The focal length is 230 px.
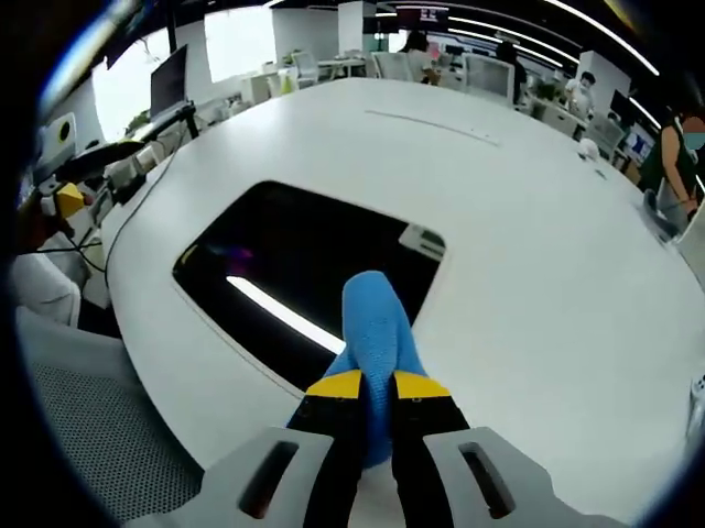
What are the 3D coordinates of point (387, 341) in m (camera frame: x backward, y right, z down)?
(-0.118, 0.010, 0.038)

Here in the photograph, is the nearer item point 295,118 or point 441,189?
point 441,189

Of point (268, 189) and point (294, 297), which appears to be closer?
point (294, 297)

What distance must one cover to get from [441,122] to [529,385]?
47.6cm

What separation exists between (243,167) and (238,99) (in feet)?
15.91

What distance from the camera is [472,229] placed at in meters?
0.20

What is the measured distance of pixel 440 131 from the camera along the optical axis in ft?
1.18

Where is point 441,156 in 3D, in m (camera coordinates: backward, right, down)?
(-0.293, 0.106, -0.162)

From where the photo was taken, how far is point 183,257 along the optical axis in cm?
18.4

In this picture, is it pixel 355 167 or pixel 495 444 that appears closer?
pixel 495 444

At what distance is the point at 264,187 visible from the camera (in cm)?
24.4

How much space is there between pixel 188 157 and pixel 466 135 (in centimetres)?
59.2

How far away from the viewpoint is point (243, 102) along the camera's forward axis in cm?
310.2

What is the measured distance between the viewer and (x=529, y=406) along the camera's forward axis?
0.11 m

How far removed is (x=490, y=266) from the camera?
0.18 meters

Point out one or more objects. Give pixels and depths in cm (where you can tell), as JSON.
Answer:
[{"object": "blue cloth", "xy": [377, 326], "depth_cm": 12.3}, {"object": "white table", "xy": [529, 253], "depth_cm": 18.9}, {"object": "mirror", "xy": [297, 272]}]

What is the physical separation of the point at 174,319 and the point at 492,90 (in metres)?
2.09

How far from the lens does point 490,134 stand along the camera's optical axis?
1.246ft
